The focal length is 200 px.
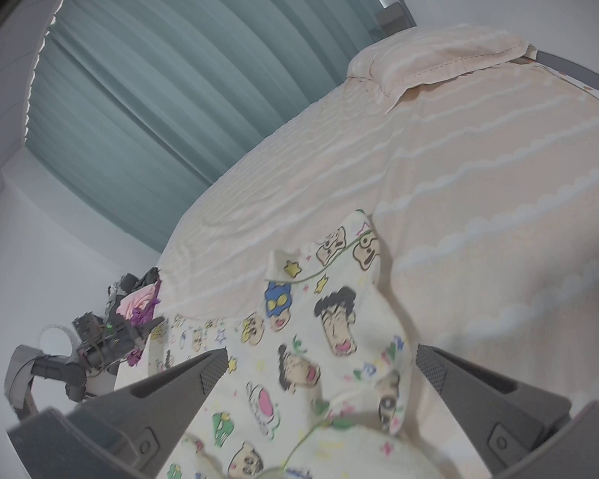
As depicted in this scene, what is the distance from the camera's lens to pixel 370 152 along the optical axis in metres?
0.30

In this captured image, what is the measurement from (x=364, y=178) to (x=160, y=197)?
6.914ft

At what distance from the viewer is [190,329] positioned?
1.184 feet

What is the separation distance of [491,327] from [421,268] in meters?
0.08

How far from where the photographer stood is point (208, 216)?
816 mm

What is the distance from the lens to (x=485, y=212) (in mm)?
132

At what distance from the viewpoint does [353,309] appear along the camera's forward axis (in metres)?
0.16

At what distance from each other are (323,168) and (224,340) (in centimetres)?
34.8

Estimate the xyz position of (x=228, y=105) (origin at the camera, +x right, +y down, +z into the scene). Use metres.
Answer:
(-0.496, -0.918, 1.169)

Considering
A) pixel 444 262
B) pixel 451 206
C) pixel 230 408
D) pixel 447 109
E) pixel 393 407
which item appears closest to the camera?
pixel 393 407

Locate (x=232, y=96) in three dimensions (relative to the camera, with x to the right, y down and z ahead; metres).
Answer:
(-0.458, -0.954, 1.125)

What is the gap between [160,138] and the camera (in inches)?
51.58

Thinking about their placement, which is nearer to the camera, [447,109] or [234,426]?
[234,426]

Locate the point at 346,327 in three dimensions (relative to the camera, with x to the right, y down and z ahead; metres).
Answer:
(0.040, 0.077, 0.158)

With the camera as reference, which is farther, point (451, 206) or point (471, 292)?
point (451, 206)

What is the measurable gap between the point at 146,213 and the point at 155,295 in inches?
66.37

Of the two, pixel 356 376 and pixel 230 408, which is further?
pixel 230 408

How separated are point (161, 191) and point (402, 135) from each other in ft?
6.82

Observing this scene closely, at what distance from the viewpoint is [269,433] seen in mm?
140

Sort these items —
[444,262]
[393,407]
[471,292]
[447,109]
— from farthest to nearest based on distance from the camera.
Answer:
1. [447,109]
2. [444,262]
3. [471,292]
4. [393,407]

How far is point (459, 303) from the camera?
0.11m

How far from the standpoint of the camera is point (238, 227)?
477 millimetres

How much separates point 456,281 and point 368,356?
0.304ft
